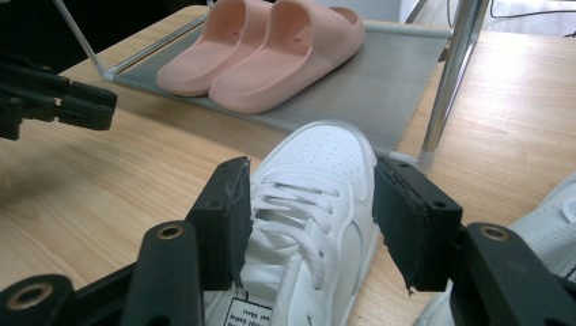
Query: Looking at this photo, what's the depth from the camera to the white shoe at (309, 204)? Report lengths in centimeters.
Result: 15.6 centimeters
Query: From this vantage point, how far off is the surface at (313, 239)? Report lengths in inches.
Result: 5.0 inches
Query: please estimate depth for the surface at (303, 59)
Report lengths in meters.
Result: 0.338 meters
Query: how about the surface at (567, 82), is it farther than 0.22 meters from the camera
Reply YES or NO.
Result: YES
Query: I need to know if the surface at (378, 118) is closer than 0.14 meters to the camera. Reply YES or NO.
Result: NO
